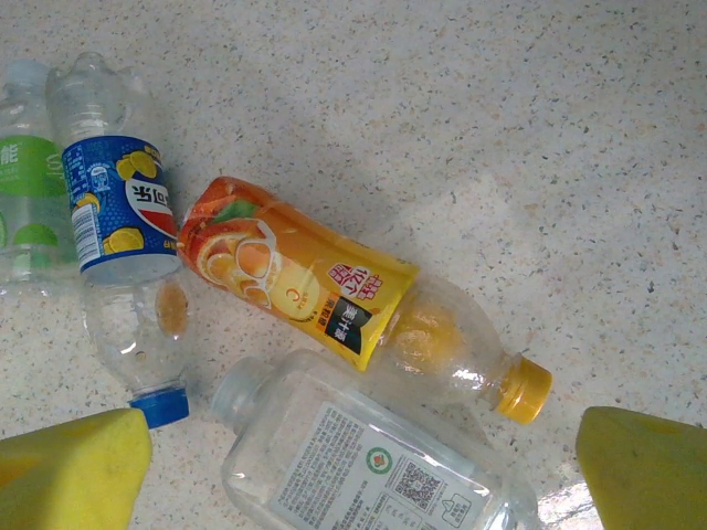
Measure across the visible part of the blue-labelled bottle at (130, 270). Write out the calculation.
Actual size ≈ 22.9 cm
Edges: (92, 53), (158, 426)
Size in the image = √((158 - 92)² + (426 - 53)²) = 379 px
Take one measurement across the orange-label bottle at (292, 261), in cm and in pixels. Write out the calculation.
Actual size ≈ 5.2 cm
Edges: (267, 309), (314, 222)
Size in the image = √((314 - 267)² + (309 - 222)²) = 99 px
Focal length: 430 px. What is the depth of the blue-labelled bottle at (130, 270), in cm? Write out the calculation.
Distance from the camera = focal length × actual size / size in the image = 430 × 22.9 / 379 = 26.0 cm
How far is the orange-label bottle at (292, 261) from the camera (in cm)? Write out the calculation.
Distance from the camera = focal length × actual size / size in the image = 430 × 5.2 / 99 = 22.6 cm
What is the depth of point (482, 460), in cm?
19.9
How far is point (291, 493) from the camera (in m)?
0.207
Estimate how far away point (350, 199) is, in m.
0.277
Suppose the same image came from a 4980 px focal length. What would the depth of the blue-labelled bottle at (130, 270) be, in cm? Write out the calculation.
Distance from the camera = focal length × actual size / size in the image = 4980 × 22.9 / 379 = 300.9 cm
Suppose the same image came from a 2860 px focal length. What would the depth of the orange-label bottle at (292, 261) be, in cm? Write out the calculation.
Distance from the camera = focal length × actual size / size in the image = 2860 × 5.2 / 99 = 150.2 cm
